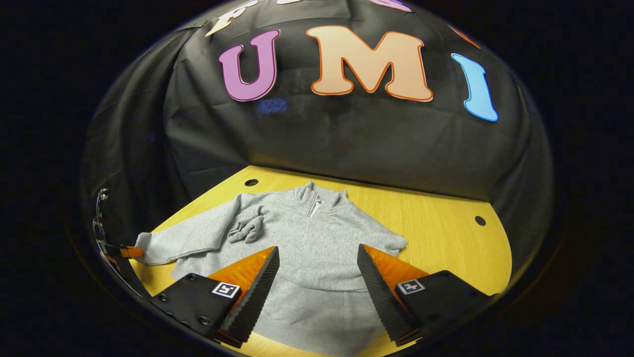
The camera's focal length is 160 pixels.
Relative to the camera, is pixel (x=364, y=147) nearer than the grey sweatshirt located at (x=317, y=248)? No.
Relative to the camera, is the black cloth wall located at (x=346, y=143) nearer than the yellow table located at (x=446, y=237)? No.
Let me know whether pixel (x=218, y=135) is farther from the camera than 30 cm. Yes.
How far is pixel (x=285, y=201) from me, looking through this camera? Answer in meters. 0.461 m.
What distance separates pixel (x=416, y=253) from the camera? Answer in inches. 10.6 in.
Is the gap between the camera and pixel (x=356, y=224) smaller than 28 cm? No.
